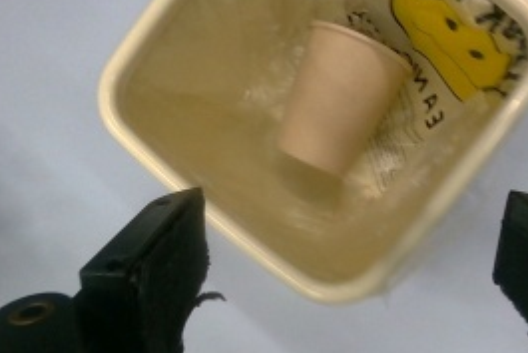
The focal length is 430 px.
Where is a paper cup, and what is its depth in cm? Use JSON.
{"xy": [353, 72], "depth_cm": 25.9}
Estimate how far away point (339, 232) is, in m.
0.314
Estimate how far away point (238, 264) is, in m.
0.329
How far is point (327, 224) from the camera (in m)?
0.320
